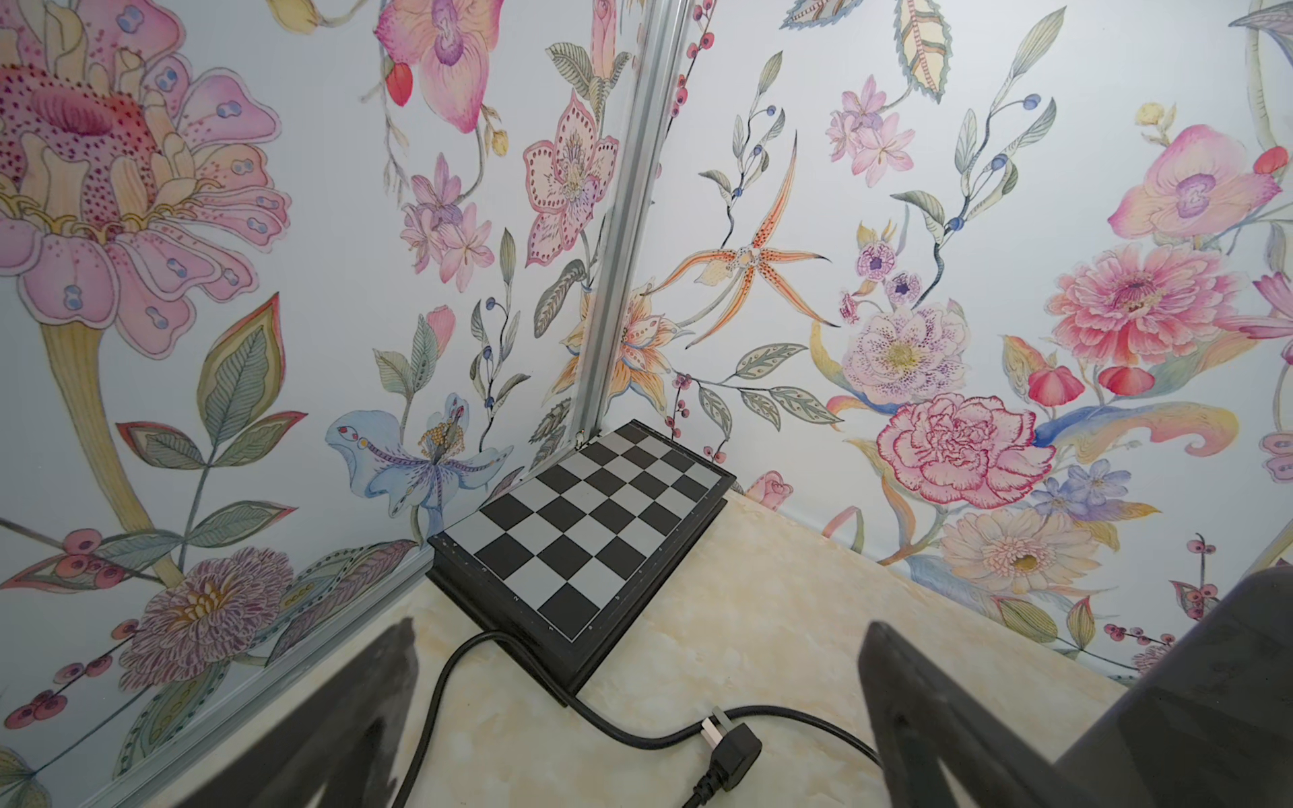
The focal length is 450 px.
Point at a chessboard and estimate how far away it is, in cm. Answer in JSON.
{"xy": [554, 565], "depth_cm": 37.4}
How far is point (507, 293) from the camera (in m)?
0.436
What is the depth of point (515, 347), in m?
0.479
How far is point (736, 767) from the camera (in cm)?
28.5
